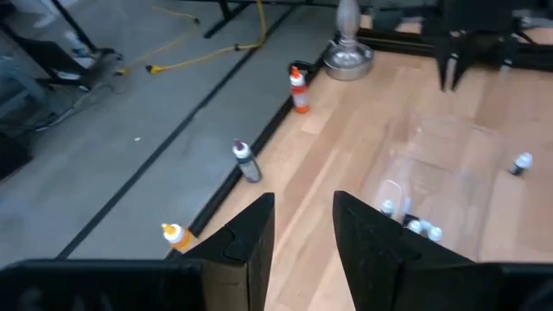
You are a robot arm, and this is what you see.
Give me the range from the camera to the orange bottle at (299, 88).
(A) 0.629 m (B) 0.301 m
A
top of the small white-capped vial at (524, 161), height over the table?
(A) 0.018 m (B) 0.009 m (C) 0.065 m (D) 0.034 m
D
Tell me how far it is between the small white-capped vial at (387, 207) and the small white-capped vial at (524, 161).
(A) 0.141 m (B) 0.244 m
B
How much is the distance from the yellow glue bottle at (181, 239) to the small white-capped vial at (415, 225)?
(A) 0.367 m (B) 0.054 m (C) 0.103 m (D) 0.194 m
A
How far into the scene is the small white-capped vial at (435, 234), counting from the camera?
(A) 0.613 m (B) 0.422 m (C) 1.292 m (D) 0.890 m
B
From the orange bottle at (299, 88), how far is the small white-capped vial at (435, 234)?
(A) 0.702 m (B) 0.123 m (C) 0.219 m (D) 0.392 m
D
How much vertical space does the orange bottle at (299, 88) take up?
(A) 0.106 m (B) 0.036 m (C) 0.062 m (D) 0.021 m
A
